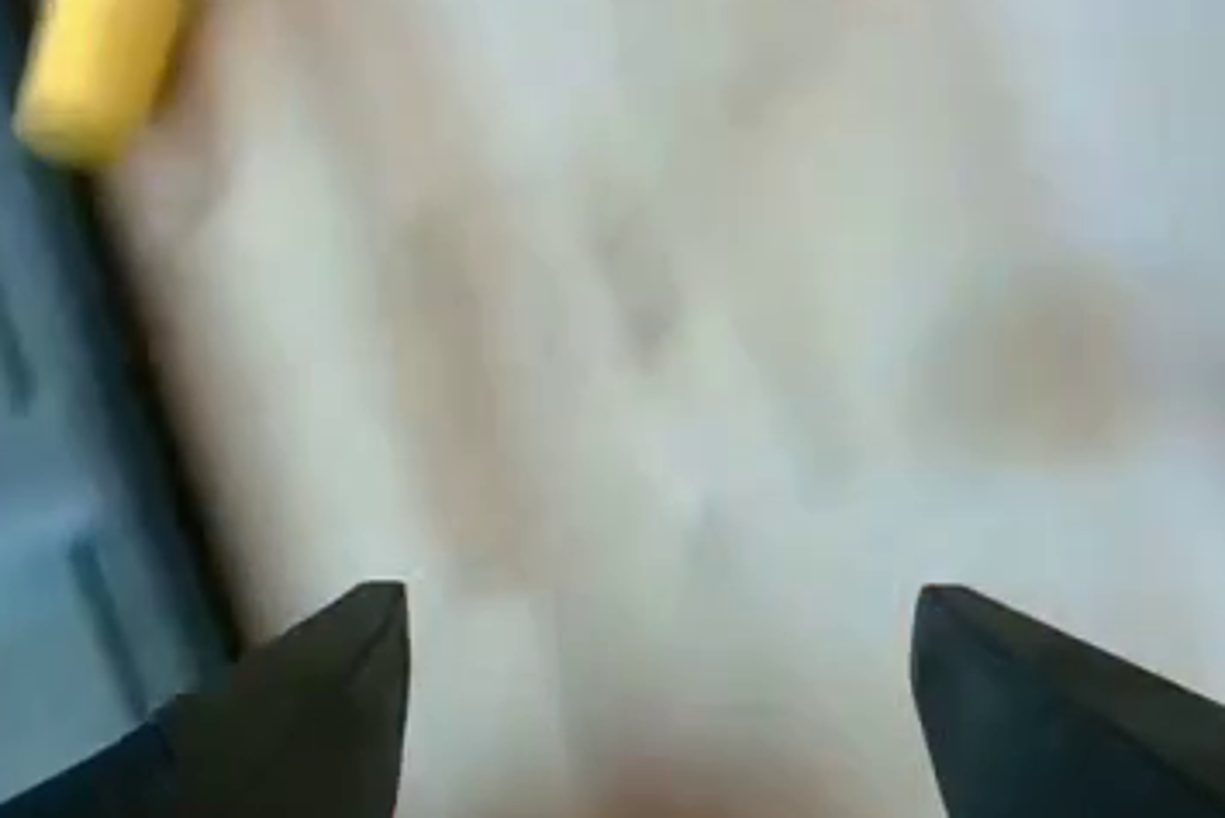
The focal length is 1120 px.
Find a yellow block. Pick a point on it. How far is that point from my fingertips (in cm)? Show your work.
Where the fingertips would meet: at (675, 638), depth ≈ 11.0 cm
Yellow block: at (108, 18), depth ≈ 26.8 cm
Ahead = object depth - fingertip depth = 26.8 - 11.0 = 15.8 cm
Right of the fingertips ≈ -12.2 cm
Down from the fingertips ≈ -12.1 cm
Straight-line distance = √(ahead² + right² + down²) = √(15.8² + (-12.2)² + (-12.1)²) = 23.3 cm
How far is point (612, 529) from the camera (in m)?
0.25
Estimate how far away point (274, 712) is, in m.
0.07
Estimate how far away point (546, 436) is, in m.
0.25
